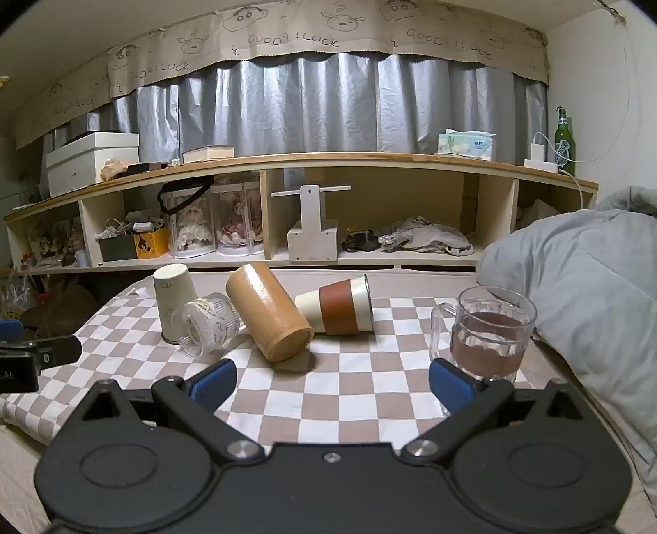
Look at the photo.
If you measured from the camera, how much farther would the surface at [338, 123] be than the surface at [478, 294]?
0.665m.

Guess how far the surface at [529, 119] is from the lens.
0.878m.

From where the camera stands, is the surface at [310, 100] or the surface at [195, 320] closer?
The surface at [195, 320].

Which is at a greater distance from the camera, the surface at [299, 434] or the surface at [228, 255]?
The surface at [228, 255].

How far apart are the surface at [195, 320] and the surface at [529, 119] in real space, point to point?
1.265m.

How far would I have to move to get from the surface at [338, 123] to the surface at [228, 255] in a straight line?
0.561m.

